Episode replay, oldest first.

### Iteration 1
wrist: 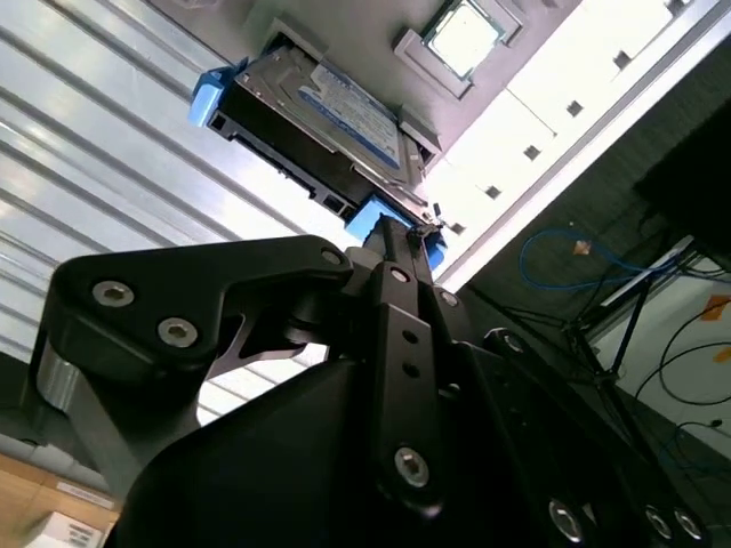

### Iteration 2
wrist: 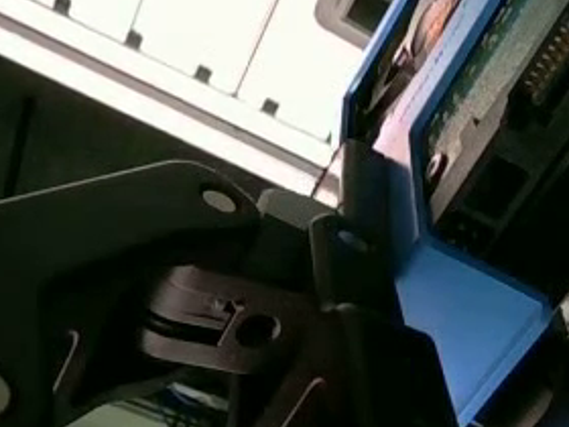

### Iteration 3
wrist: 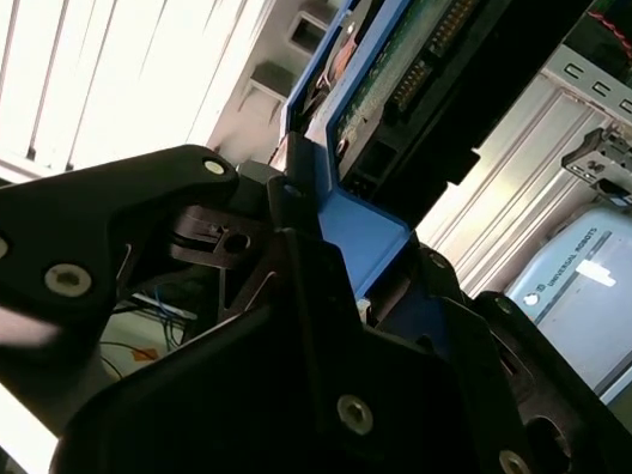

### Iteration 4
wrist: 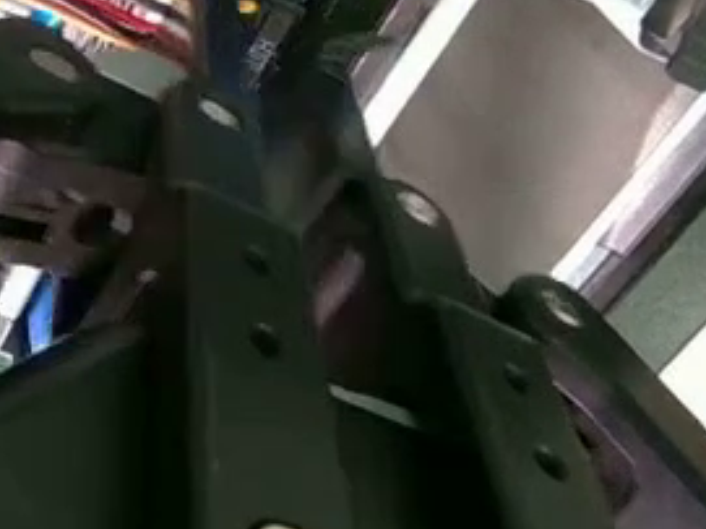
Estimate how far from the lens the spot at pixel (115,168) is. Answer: 10.8 cm or so.
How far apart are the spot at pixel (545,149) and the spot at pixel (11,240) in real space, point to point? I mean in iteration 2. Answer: They're about 7.3 cm apart.
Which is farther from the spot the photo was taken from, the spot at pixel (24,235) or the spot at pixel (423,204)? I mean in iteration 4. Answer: Looks like the spot at pixel (423,204).
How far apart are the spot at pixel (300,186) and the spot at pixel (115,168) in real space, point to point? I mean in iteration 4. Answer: Estimated: 3.6 cm.
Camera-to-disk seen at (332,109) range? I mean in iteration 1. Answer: 21.4 cm or so.
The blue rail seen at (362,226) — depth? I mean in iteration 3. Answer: Estimated at 12.4 cm.
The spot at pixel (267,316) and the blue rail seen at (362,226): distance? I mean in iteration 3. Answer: Looks like 4.8 cm.
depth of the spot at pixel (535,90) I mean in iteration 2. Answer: The camera is 11.6 cm from the spot at pixel (535,90).
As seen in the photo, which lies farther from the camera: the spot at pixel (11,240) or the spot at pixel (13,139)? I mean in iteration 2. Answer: The spot at pixel (13,139), by depth.
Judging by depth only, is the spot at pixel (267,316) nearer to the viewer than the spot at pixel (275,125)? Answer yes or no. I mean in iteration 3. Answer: yes
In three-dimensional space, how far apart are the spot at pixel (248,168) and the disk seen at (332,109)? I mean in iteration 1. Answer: The distance is about 14.7 cm.
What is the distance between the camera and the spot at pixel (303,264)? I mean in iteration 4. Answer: Approximately 9.7 cm.
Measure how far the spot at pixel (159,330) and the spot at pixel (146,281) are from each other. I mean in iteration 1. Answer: Around 1.2 cm, point to point.
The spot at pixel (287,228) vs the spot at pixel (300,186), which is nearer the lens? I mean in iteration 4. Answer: The spot at pixel (287,228) is nearer.
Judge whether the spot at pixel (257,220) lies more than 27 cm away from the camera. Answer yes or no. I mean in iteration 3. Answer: no
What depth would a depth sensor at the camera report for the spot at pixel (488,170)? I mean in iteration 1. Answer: 33.9 cm, roughly.
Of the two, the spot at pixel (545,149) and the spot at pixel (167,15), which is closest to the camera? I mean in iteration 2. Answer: The spot at pixel (545,149) sits closer.
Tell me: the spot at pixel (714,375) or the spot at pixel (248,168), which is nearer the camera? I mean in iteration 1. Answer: The spot at pixel (248,168) is closer.
